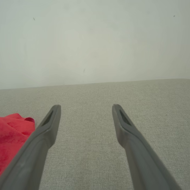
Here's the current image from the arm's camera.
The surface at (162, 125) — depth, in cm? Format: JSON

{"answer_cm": 27.1}

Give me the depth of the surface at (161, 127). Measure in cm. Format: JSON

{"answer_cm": 26.6}

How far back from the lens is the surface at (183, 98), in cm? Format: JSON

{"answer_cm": 34.9}

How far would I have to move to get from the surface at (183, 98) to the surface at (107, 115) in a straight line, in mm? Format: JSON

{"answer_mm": 217}

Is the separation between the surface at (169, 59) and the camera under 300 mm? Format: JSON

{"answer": false}

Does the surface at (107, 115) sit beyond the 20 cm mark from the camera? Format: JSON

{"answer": true}

